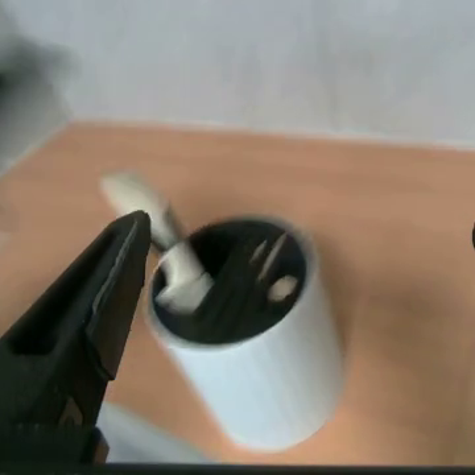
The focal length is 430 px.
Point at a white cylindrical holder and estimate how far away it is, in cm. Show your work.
Pixel: (265, 378)
Edges: (192, 384), (327, 304)
Apparent size = sqrt((327 - 192)^2 + (384 - 304)^2) = 157 px
Actual size: about 13.6 cm
Depth = focal length * actual size / apparent size = 430 * 13.6 / 157 = 37.2 cm
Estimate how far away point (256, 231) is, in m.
0.42
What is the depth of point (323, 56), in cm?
75.6
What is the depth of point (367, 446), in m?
0.45
